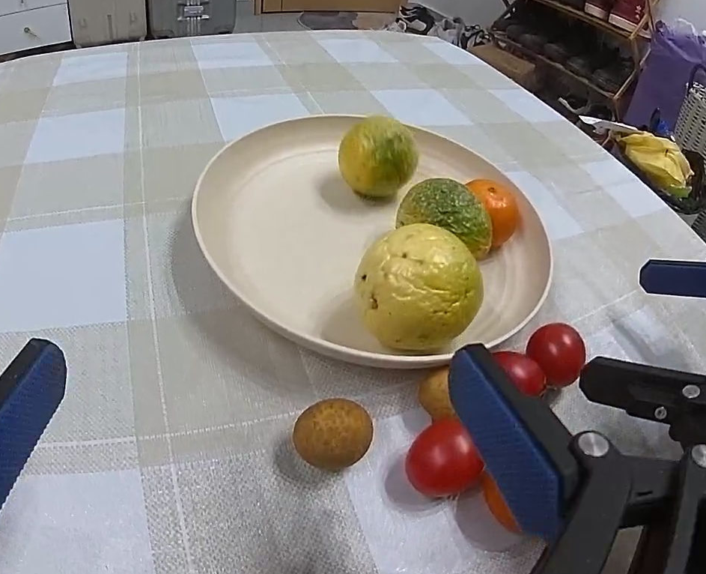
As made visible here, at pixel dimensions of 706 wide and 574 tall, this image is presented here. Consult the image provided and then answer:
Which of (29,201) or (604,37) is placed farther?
(604,37)

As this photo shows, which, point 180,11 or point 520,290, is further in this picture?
point 180,11

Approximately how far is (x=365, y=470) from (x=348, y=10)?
3.524m

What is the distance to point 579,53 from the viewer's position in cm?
162.7

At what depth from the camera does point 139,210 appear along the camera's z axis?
29.3 centimetres

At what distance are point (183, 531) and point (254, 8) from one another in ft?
10.887

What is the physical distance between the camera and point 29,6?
5.411 feet

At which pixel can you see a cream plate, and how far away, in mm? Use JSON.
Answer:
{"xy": [269, 226], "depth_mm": 296}

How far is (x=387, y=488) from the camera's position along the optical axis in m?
0.199

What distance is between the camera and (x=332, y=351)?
0.696 ft

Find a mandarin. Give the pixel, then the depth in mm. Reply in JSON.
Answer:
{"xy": [497, 211], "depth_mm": 292}

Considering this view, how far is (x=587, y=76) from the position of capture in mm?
1557

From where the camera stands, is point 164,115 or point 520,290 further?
point 164,115

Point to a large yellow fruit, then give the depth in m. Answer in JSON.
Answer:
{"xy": [418, 286], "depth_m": 0.209}

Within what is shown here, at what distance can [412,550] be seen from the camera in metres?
0.180

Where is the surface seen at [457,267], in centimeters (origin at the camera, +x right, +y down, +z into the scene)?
(4.9, -0.8, 21.5)

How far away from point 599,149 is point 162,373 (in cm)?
52.2

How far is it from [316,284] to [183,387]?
98mm

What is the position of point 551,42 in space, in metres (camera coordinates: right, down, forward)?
(0.943, -1.017, 1.716)

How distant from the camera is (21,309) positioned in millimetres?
217
